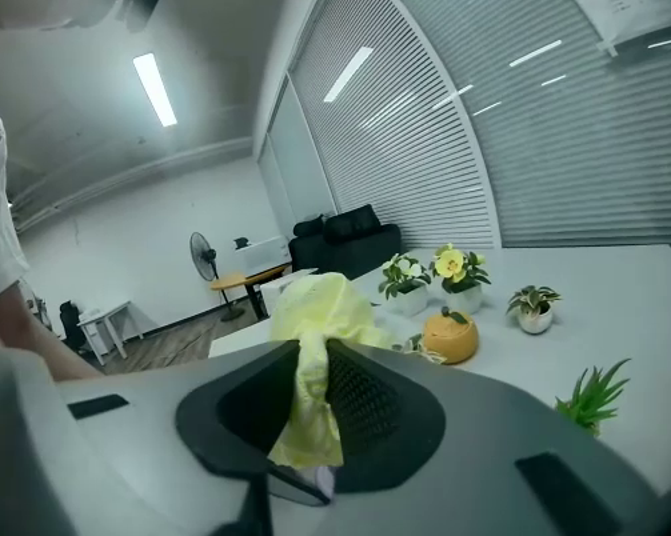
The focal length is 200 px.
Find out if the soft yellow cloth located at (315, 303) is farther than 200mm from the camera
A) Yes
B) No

B

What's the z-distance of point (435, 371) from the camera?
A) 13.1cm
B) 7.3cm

B

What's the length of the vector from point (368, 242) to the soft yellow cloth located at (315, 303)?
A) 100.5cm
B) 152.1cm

A

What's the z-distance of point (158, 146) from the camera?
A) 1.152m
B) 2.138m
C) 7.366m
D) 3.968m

B

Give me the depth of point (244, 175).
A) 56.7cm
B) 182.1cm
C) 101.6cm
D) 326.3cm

D

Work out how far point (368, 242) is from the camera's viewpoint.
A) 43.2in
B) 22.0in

A

